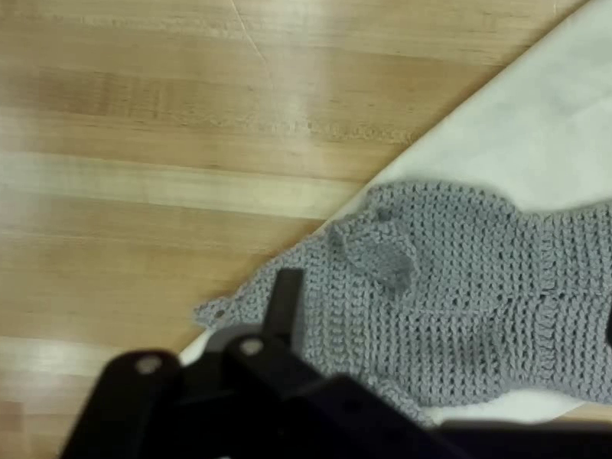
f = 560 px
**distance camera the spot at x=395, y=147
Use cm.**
about 34.1 cm

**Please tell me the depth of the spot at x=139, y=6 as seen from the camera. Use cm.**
about 33.2 cm

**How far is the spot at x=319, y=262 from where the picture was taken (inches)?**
about 13.7 in

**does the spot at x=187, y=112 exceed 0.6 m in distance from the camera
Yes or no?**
no

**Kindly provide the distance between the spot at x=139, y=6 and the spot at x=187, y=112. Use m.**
about 0.063 m

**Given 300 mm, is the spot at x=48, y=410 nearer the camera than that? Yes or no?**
no

